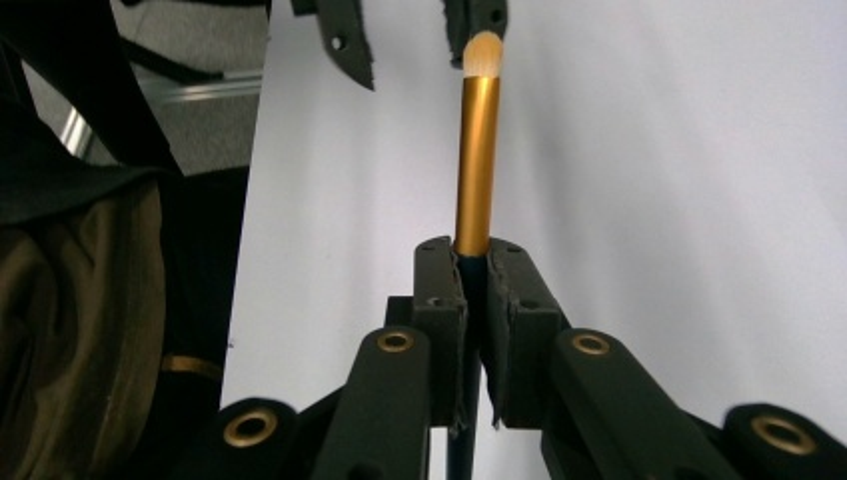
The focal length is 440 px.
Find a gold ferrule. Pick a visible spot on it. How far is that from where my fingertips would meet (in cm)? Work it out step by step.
Where the fingertips would meet: at (457, 265), depth ≈ 11.2 cm
Gold ferrule: at (480, 97), depth ≈ 8.1 cm
Ahead = object depth - fingertip depth = 8.1 - 11.2 = -3.1 cm
Right of the fingertips ≈ 0.2 cm
Down from the fingertips ≈ -3.3 cm
Straight-line distance = √(ahead² + right² + down²) = √((-3.1)² + 0.2² + (-3.3)²) = 4.5 cm
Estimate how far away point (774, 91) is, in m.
0.24
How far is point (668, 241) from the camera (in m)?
0.20
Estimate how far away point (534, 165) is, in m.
0.23
